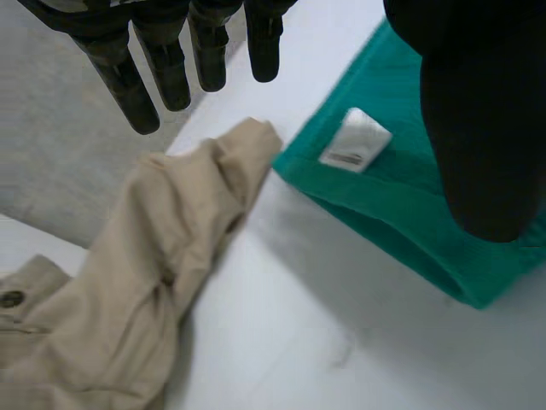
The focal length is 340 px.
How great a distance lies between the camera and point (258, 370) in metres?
0.191

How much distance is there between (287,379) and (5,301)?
0.886 feet

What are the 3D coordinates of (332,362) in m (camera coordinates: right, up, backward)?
(0.028, -0.074, -0.159)

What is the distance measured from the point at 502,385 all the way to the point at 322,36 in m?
0.348

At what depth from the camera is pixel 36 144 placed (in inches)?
22.04

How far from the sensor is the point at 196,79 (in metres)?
0.621

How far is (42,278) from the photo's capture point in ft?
1.067

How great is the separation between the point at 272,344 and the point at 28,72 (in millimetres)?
585

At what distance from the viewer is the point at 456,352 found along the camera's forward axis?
124 mm

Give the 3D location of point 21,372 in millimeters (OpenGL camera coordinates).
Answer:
(-158, -103, -208)

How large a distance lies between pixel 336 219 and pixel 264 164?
0.107m

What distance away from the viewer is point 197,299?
0.277m

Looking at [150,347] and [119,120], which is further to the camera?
[119,120]

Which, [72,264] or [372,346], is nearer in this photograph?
[372,346]

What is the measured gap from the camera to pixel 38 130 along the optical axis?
0.554 metres

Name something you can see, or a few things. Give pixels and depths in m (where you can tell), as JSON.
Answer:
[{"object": "button", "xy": [13, 299], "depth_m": 0.295}, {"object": "white label", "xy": [354, 141]}, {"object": "crumpled beige garment", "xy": [154, 283], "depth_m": 0.233}]

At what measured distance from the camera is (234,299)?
0.790 ft

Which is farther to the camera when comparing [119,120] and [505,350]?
[119,120]
